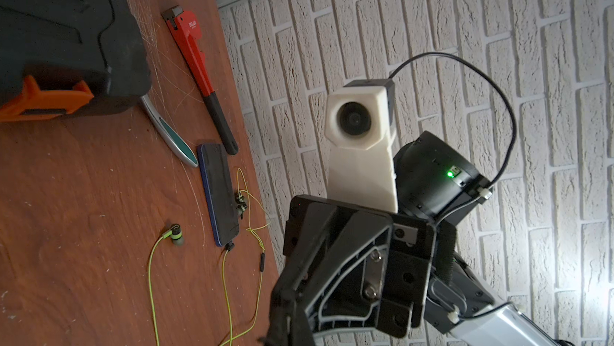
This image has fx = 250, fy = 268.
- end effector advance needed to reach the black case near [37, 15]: 7.4 centimeters
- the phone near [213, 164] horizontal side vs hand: Left
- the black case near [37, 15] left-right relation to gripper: Left
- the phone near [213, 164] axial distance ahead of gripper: 27.4 centimeters
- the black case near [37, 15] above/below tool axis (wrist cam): 9.8 centimeters up
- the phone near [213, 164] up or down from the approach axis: Down
